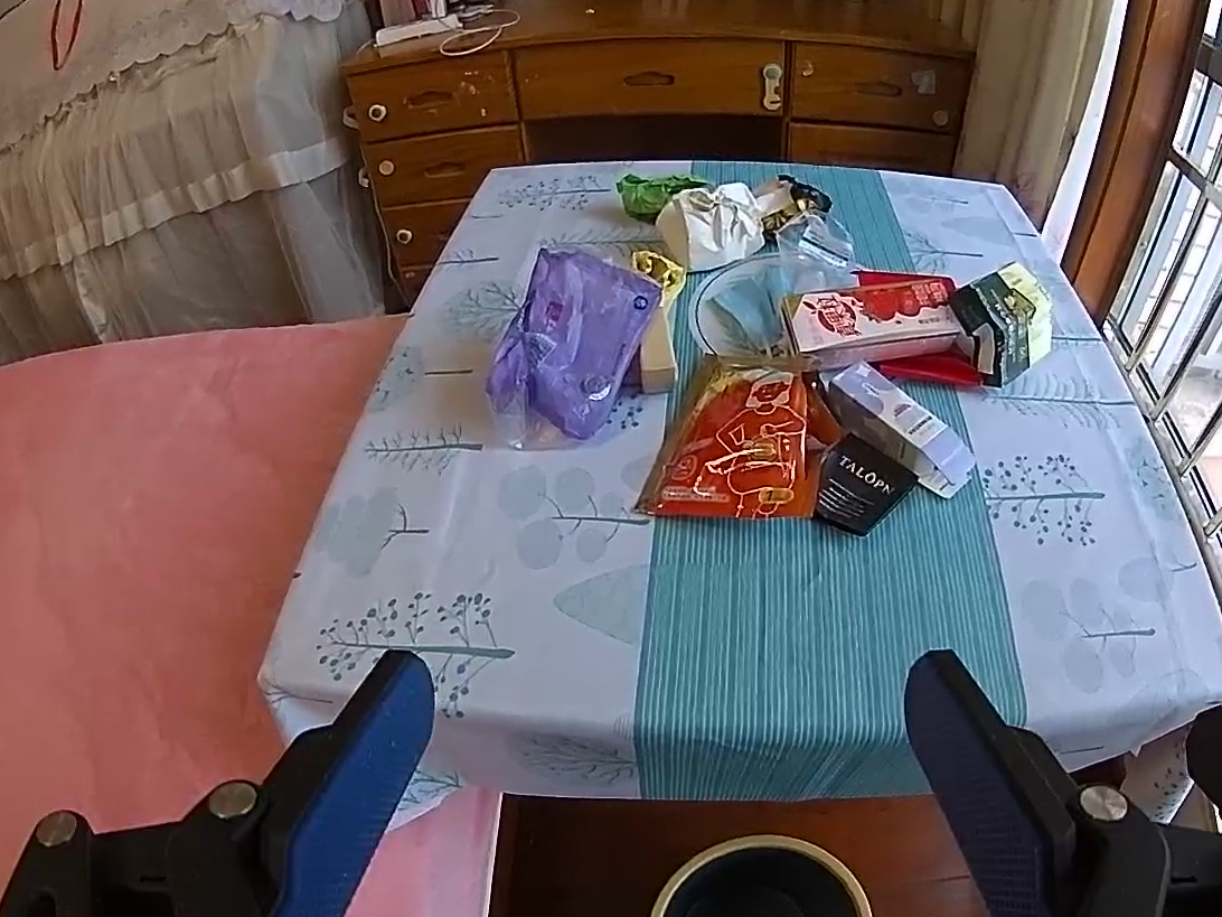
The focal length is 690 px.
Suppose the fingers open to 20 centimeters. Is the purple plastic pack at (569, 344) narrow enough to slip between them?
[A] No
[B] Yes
B

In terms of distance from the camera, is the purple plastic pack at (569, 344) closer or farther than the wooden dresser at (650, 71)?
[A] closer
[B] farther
A

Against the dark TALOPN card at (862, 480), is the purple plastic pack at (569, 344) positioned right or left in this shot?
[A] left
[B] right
A

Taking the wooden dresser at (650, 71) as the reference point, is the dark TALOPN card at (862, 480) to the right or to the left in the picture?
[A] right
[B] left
A

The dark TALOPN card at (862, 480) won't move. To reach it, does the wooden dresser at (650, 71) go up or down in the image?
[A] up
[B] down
B

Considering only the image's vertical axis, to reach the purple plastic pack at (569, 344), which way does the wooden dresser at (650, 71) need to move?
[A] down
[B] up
A

